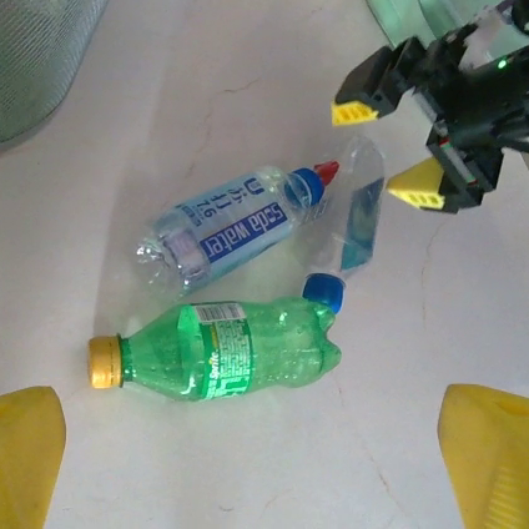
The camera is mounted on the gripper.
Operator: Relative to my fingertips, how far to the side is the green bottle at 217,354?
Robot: 1.7 cm to the left
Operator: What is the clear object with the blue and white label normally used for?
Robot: holding a drink
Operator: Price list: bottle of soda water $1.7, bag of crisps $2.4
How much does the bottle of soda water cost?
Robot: $1.7
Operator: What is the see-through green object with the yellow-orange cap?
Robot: a plastic drink bottle
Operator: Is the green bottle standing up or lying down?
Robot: The green bottle is lying on its side.
